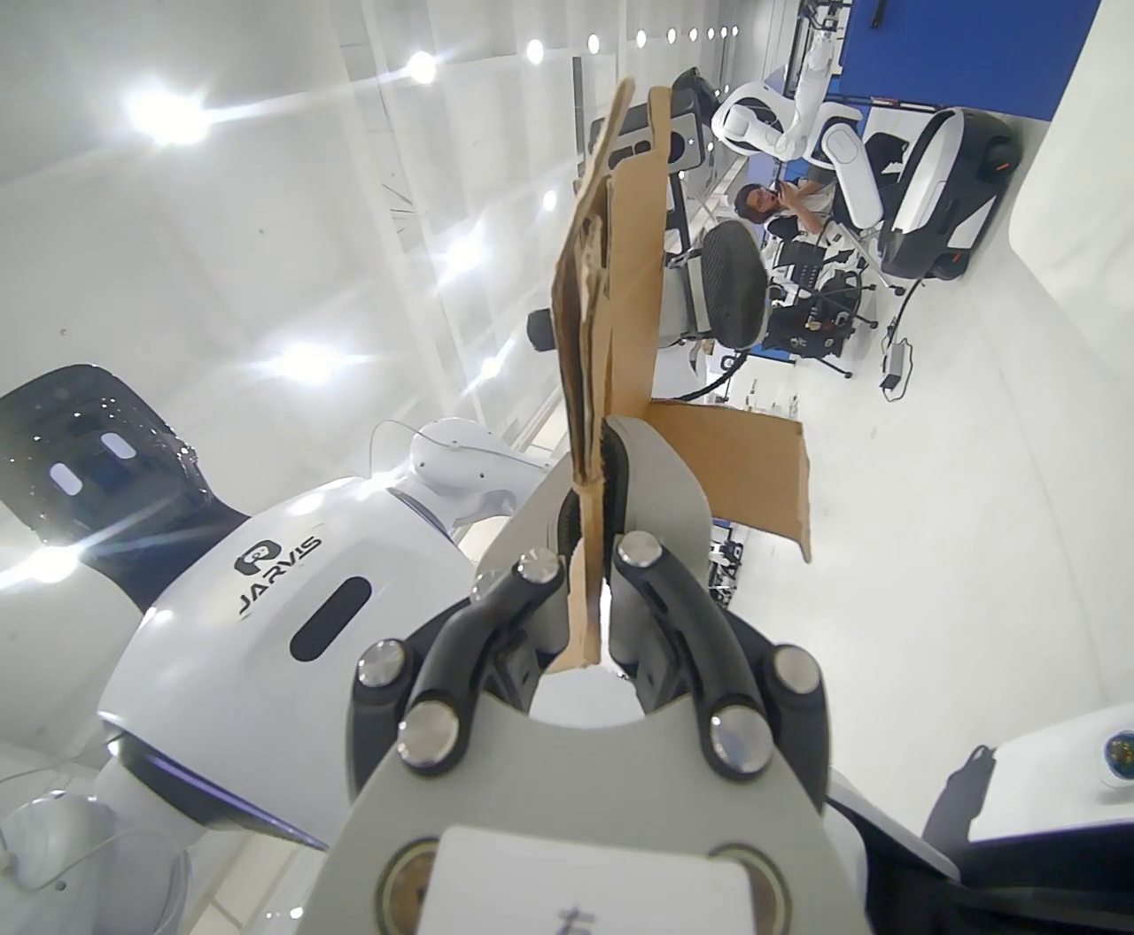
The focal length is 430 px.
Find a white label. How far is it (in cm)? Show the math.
Location: (501, 884)
Opposite edges: (431, 880), (748, 880)
Apparent size = 748 - 431 = 317 px
Actual size: about 3.6 cm
Distance = focal length * actual size / apparent size = 430 * 3.6 / 317 = 4.9 cm
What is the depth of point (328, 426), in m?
4.289
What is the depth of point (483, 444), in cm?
54.9
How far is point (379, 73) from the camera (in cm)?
361.0
